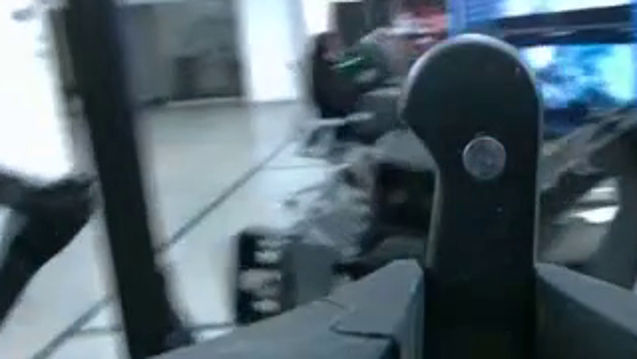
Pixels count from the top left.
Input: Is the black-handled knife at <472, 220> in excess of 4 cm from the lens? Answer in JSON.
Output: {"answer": true}
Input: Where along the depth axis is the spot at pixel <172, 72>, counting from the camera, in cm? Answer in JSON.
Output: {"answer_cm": 535.3}
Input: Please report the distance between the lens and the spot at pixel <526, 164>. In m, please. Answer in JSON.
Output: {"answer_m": 0.095}
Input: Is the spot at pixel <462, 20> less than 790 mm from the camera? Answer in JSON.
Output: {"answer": false}
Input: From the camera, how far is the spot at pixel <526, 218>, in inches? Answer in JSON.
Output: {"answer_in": 3.8}
